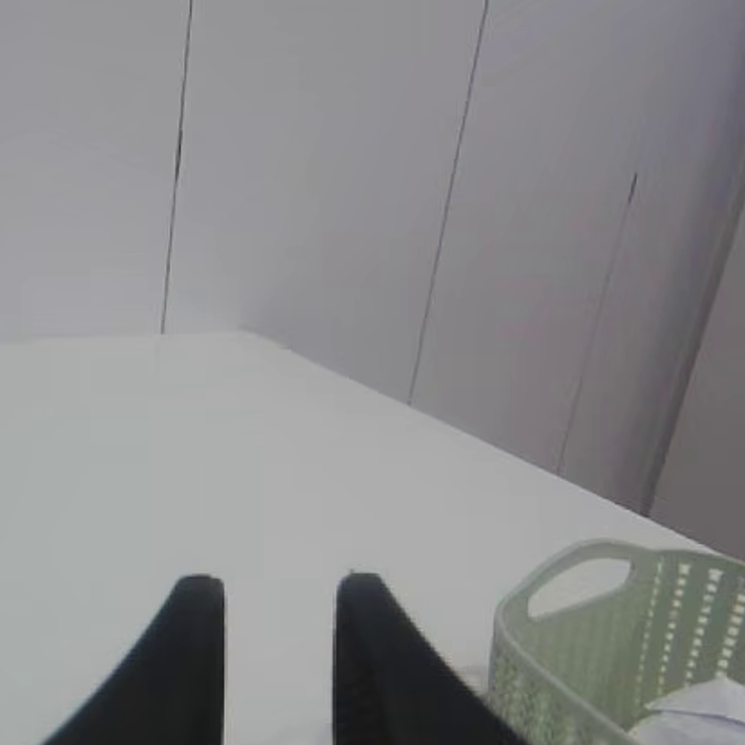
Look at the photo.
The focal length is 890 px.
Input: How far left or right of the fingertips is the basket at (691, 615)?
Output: Right 173 millimetres.
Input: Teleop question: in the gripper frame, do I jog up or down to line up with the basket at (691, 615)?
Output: Down.
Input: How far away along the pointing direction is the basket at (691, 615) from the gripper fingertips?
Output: Approx. 215 millimetres.
